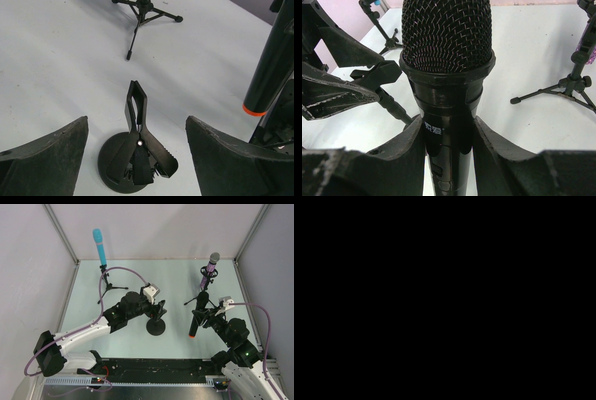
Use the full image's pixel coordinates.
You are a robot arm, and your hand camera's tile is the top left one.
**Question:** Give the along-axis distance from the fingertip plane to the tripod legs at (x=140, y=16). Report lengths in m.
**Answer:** 0.329 m more.

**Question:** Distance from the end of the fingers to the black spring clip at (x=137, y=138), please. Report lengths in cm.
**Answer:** It measures 2.1 cm.

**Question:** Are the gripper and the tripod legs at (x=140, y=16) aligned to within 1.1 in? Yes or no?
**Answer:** No.

